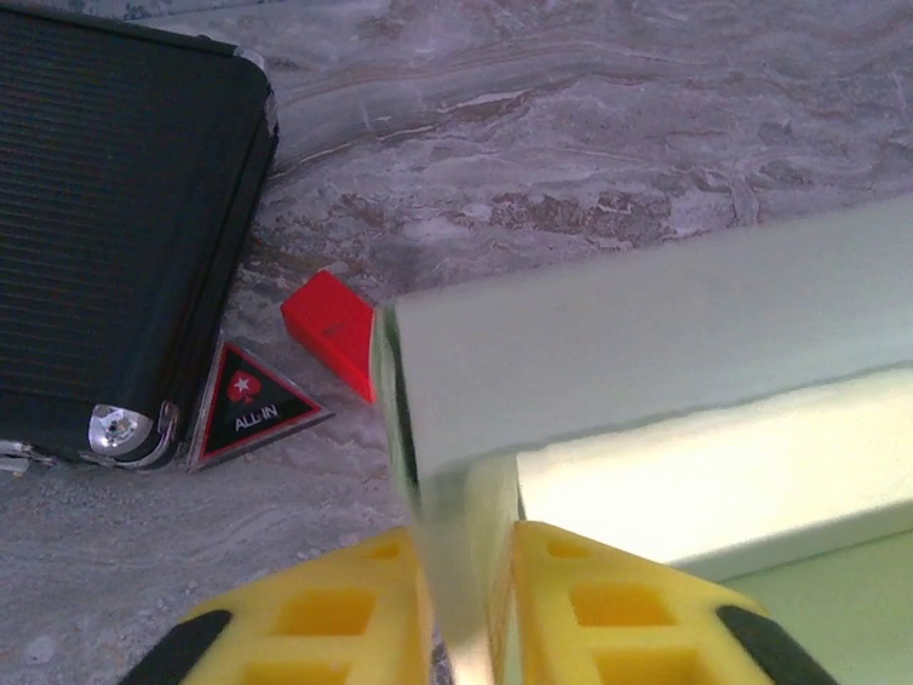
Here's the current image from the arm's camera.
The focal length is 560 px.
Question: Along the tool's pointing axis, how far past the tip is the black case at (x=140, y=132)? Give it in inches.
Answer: about 7.5 inches

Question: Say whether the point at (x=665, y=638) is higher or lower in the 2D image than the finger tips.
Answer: lower

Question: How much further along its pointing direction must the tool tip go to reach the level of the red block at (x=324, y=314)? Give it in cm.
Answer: about 17.5 centimeters

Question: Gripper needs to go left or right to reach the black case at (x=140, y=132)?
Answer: left

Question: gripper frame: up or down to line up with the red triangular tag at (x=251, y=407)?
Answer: down

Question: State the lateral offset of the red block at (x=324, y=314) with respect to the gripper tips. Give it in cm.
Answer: left: 6.9 centimeters

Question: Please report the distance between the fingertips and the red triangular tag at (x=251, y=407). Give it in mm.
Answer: about 199 millimeters

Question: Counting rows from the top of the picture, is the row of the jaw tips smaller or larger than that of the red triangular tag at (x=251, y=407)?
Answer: larger

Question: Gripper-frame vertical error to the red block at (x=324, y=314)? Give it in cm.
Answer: down: 3.0 centimeters

